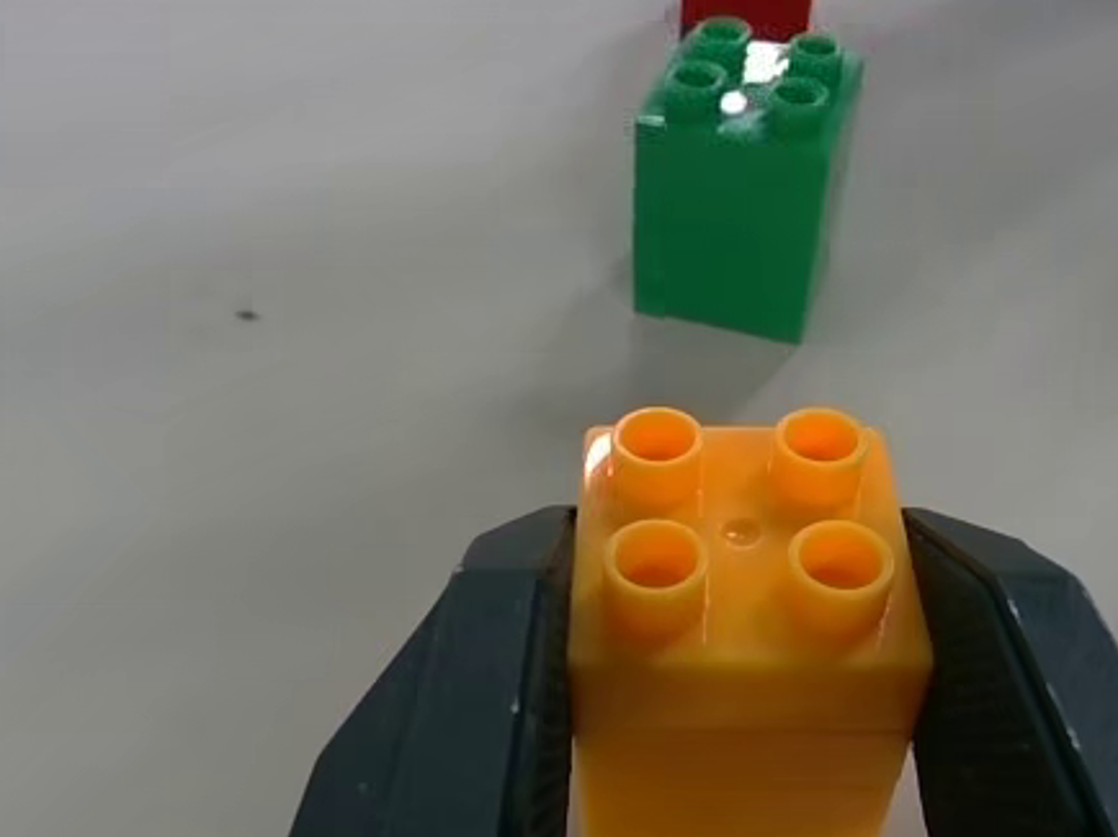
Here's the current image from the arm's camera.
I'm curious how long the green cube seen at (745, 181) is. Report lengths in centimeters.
5 centimeters
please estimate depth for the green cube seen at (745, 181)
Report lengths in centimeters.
16 centimeters
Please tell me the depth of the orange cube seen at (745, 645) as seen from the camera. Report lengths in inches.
3 inches
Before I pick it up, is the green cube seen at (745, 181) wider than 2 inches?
No
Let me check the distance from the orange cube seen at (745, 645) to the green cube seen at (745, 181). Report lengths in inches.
4 inches
